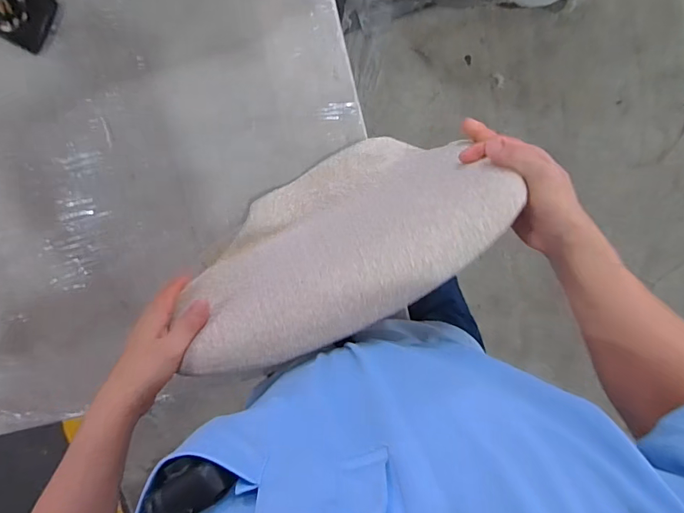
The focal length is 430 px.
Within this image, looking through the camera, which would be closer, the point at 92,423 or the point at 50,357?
the point at 92,423

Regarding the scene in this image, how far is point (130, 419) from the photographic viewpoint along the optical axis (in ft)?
1.391

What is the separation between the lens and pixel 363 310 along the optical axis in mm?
430

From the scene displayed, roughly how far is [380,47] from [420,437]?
126.4cm

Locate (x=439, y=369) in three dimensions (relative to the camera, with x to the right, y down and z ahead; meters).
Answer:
(0.078, 0.091, 0.343)

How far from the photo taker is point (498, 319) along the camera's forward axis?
1.441 metres

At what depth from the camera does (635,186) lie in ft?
4.463

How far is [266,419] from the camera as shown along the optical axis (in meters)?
0.312

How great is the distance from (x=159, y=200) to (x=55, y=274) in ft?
0.636

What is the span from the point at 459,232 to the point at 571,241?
0.365 feet

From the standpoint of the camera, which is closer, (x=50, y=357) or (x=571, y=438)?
(x=571, y=438)

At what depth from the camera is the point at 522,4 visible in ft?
3.881

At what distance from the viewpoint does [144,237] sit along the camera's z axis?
0.623 meters

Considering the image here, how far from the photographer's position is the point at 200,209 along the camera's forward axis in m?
0.618

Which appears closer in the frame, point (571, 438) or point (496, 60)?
point (571, 438)

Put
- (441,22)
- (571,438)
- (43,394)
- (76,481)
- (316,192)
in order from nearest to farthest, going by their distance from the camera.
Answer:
(571,438)
(76,481)
(316,192)
(43,394)
(441,22)

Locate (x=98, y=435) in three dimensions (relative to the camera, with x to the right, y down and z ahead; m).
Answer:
(-0.231, 0.170, 0.404)

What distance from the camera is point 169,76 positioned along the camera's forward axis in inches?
23.22

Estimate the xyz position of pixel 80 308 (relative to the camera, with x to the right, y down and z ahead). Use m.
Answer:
(-0.391, 0.078, 0.634)

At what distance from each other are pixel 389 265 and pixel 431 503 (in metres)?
0.241

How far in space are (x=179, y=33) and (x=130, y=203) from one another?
24.5cm

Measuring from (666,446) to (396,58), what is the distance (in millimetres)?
1239

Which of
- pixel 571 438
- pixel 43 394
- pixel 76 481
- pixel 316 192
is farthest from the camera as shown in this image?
pixel 43 394
